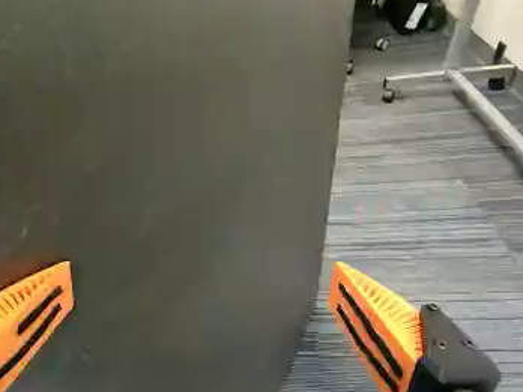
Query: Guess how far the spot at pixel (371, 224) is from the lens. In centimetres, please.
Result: The camera is 136 centimetres from the spot at pixel (371, 224).
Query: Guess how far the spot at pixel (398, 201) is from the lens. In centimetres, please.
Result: The camera is 144 centimetres from the spot at pixel (398, 201).
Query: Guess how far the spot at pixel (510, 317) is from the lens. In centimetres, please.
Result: The camera is 112 centimetres from the spot at pixel (510, 317).
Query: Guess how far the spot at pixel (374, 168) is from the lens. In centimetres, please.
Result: The camera is 157 centimetres from the spot at pixel (374, 168).
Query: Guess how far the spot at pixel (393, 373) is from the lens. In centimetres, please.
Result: The camera is 14 centimetres from the spot at pixel (393, 373).
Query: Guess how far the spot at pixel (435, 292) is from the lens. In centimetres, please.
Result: The camera is 117 centimetres from the spot at pixel (435, 292).
